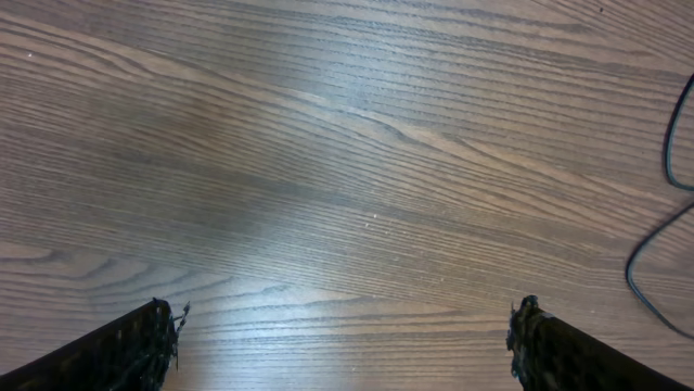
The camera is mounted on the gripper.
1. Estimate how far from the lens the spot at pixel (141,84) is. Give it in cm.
about 25.0 centimetres
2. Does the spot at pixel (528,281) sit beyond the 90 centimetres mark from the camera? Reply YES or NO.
NO
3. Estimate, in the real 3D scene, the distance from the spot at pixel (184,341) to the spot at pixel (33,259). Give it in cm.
about 13.3 centimetres
